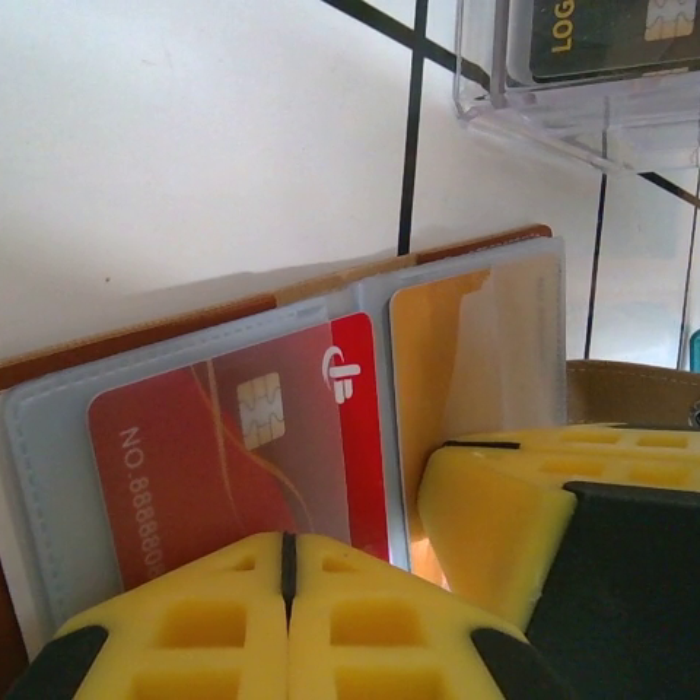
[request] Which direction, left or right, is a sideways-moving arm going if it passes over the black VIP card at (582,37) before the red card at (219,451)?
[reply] left
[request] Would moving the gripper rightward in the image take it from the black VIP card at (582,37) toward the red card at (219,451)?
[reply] no
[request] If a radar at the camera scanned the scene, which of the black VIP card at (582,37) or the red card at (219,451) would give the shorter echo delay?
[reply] the red card
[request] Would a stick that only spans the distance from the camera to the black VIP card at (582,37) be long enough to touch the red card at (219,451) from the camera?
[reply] yes
